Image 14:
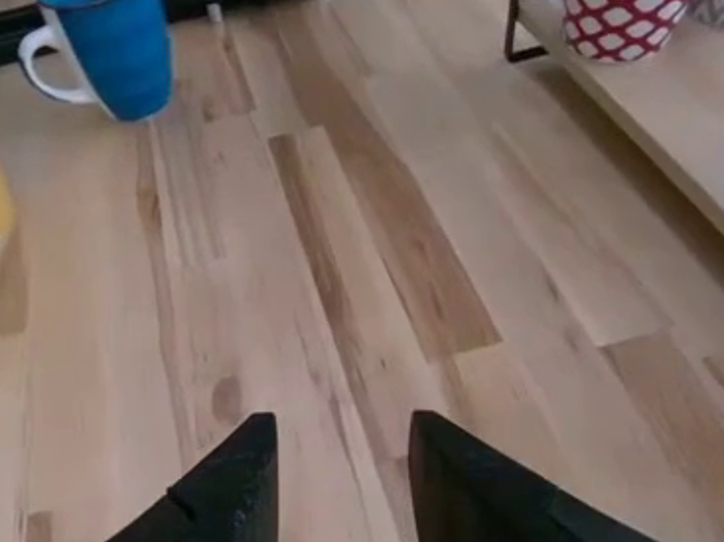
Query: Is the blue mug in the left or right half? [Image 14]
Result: left
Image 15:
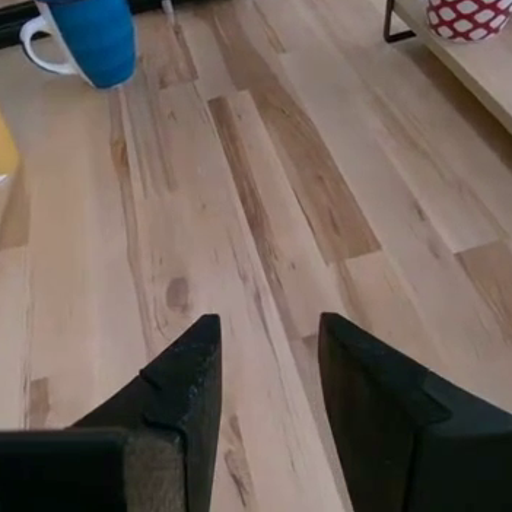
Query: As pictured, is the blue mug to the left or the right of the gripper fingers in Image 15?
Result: left
